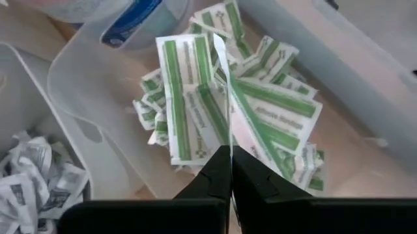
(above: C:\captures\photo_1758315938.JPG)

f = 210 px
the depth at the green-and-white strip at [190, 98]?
13.8 cm
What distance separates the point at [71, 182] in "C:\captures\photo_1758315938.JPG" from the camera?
19.5 cm
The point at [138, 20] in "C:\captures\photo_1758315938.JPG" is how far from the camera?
14.3 cm
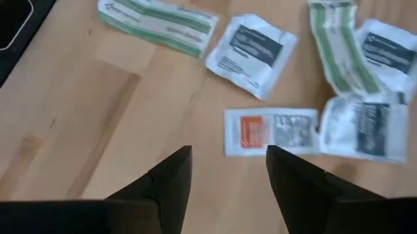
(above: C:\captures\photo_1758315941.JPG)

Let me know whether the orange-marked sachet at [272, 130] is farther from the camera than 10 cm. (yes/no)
Yes
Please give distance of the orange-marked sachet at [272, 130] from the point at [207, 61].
6.7 cm
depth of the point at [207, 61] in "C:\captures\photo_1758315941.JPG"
15.2 cm
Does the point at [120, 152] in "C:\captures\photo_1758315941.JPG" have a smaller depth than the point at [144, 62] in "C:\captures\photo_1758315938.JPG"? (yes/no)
Yes
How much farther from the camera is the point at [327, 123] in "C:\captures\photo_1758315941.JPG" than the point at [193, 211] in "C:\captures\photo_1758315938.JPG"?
10.6 cm
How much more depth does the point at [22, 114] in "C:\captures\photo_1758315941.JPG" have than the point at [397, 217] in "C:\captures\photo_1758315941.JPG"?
11.0 cm
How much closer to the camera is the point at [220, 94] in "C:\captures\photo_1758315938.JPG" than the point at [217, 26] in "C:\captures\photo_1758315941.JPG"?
2.7 cm
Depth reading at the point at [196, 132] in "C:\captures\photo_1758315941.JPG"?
14.5 cm
